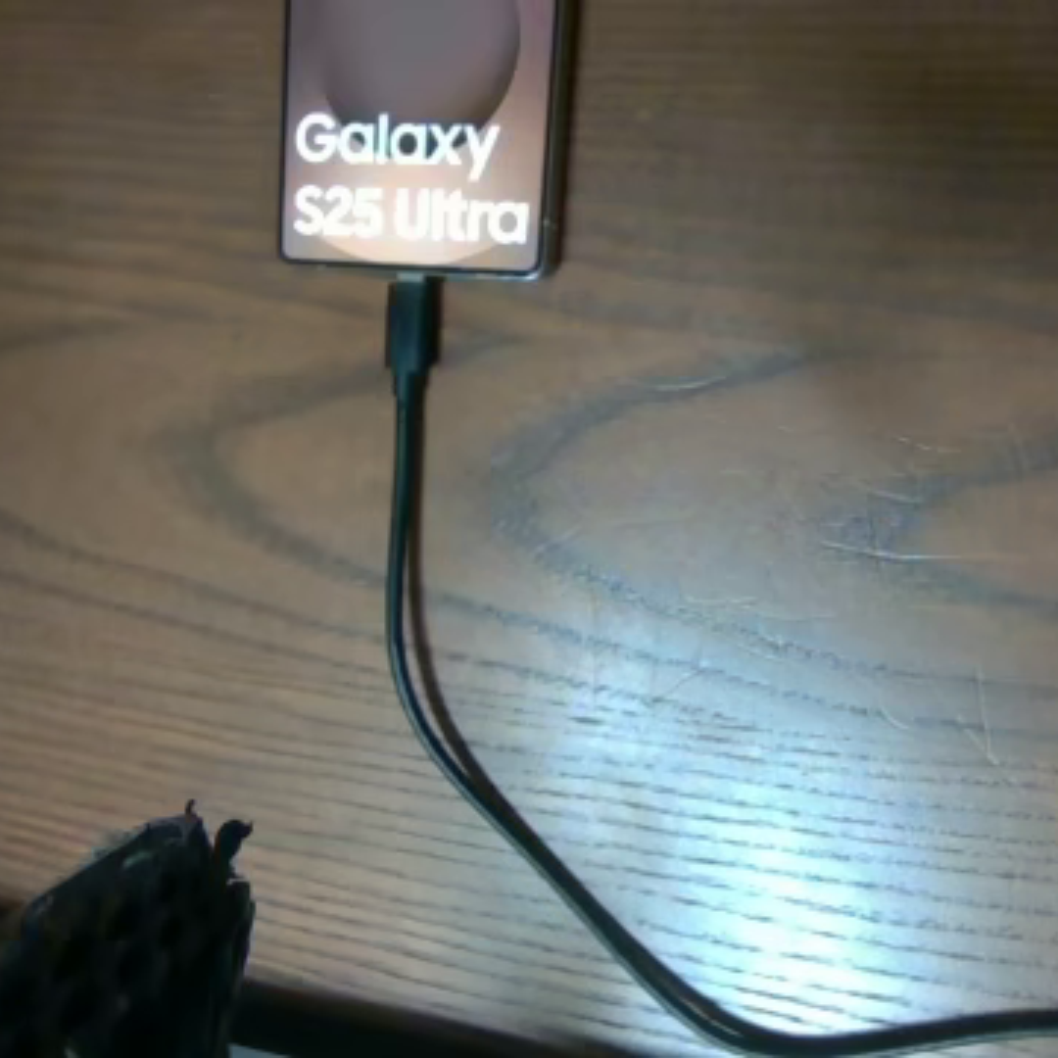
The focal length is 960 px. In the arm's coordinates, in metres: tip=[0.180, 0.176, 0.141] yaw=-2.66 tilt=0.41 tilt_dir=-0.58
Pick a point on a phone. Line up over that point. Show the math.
Phone: at (427, 77)
Going straight down, the gripper lands at: (798, 620)
Offset right in the picture ≈ -0.095 m
Offset up in the picture ≈ 0.139 m
Picture right, in the arm's axes = (cos(yaw), sin(yaw)) = (cos(-2.66), sin(-2.66)) = (-0.886, -0.463)
Picture up, in the arm's axes = (-sin(yaw), cos(yaw)) = (0.463, -0.886)
Move = offset right × picture right + offset up × picture up = -0.095 × (-0.886, -0.463) + 0.139 × (0.463, -0.886) = (0.149, -0.079) m
New position = tip + move = (0.180, 0.176) + (0.149, -0.079) = (0.329, 0.097) m
Length of the move = √(0.149² + (-0.079)²) = 0.169 m
Lined up already (within 0.02 m)? 0.169 ≥ 0.02, so no
